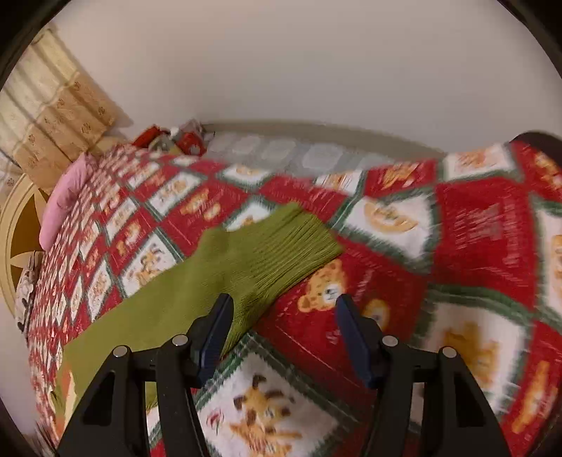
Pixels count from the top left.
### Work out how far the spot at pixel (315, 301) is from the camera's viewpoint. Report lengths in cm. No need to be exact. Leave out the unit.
15

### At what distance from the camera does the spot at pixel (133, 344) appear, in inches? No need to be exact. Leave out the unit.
6

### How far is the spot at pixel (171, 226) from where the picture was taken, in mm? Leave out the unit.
251

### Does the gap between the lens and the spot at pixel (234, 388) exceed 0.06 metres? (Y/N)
Y.

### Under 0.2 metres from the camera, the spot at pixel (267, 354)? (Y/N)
Y.

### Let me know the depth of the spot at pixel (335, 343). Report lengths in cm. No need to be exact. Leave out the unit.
13

